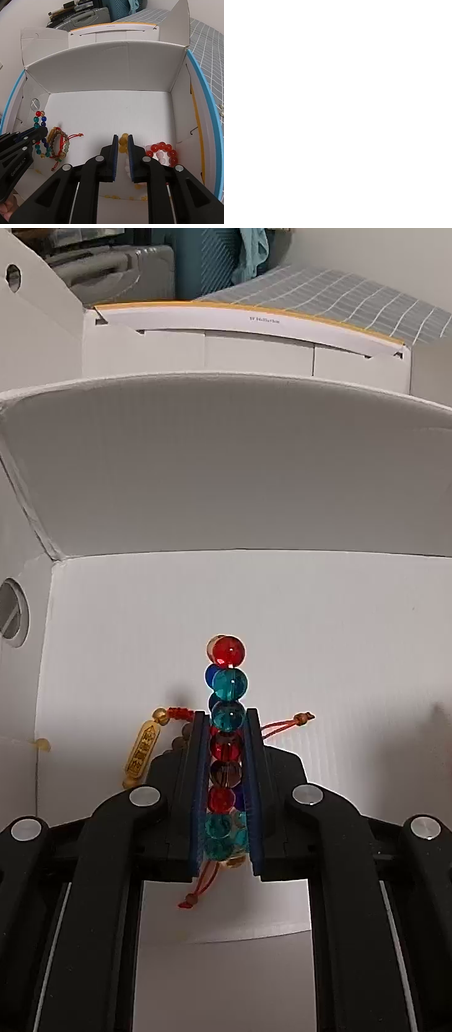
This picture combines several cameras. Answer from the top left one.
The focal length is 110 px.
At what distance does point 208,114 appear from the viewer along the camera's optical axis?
0.074 metres

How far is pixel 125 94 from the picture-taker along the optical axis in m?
0.226

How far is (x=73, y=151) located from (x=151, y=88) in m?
0.208

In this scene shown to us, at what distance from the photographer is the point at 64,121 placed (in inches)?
8.97

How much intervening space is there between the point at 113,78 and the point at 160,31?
26.4cm

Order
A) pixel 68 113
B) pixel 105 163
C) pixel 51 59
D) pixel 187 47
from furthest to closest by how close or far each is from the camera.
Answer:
1. pixel 68 113
2. pixel 51 59
3. pixel 187 47
4. pixel 105 163

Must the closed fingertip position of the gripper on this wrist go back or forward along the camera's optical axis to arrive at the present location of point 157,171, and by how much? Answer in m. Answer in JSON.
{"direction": "back", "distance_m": 0.071}

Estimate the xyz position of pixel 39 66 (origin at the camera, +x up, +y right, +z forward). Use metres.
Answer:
(0.096, -0.160, 0.175)

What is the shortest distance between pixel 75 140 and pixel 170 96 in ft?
0.725

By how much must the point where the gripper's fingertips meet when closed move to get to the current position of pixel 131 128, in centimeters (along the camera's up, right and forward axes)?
(0.6, 2.0, 6.4)

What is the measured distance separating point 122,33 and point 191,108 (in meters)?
0.331

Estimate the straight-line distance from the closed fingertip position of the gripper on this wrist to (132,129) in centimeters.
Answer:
6.8

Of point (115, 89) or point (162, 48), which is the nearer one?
point (162, 48)

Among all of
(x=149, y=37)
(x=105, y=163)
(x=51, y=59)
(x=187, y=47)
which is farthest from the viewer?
(x=149, y=37)

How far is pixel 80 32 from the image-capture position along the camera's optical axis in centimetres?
30.9

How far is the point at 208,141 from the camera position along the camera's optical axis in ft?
0.228

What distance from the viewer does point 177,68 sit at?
0.483 feet

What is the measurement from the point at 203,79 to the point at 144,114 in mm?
131

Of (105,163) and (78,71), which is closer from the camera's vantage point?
(105,163)

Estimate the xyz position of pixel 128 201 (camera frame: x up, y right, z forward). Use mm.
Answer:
(-155, 23, 135)

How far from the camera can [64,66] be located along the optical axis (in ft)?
0.585

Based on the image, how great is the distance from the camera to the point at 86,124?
0.214 meters

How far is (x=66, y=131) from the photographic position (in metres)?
0.216

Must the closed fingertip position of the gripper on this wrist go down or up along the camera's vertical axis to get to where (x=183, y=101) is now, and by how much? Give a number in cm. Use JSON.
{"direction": "up", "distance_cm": 5.4}

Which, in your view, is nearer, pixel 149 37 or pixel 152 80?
pixel 152 80

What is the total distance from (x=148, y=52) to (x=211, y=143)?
0.146 metres

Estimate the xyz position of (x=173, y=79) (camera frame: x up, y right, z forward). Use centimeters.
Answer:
(6.3, 11.8, 17.3)
